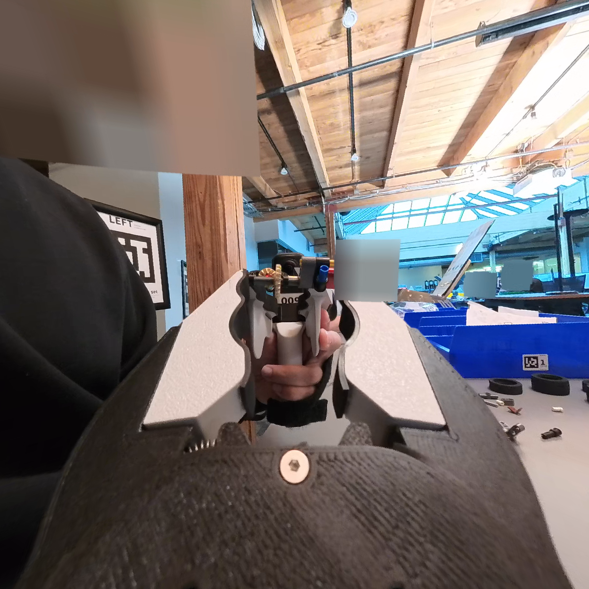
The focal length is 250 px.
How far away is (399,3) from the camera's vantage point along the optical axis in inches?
86.06

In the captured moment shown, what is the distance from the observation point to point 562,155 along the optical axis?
13.843ft

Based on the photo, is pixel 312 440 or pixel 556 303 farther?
pixel 556 303

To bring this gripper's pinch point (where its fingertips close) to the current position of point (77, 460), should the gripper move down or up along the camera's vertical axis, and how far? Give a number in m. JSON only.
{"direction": "down", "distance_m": 0.051}

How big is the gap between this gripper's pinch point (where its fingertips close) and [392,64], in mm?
3815

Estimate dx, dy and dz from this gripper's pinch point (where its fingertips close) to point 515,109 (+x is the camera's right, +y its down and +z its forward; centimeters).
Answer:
(319.2, -264.7, 341.2)

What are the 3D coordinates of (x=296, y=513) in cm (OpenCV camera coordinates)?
(0.0, 3.9, 4.3)

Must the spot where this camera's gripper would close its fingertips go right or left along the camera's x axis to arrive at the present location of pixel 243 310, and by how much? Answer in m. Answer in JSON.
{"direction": "left", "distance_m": 0.021}

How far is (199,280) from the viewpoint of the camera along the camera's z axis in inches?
36.39

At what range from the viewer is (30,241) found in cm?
21.8

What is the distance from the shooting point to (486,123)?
11.712 ft

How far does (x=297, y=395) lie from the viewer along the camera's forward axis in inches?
9.29

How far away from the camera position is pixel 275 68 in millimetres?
2668

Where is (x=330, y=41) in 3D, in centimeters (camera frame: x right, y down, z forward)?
(35.9, -251.7, 245.9)

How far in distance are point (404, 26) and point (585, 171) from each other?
4.649m

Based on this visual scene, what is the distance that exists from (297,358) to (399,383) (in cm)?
18.8

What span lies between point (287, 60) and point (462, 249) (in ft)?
7.816

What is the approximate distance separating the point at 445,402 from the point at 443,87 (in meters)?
4.464

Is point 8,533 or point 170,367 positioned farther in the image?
point 8,533

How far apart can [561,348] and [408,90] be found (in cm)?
348.3

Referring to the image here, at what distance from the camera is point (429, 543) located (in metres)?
0.041

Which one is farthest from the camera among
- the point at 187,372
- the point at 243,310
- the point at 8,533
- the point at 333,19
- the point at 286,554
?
the point at 333,19

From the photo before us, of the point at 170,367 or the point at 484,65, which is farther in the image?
the point at 484,65

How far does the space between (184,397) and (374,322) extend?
0.068 metres

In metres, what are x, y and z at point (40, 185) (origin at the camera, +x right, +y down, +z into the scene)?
(-0.264, -0.113, 0.257)

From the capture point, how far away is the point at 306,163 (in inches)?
176.76

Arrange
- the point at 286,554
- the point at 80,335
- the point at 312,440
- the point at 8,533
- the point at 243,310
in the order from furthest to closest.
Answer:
the point at 312,440, the point at 80,335, the point at 8,533, the point at 243,310, the point at 286,554
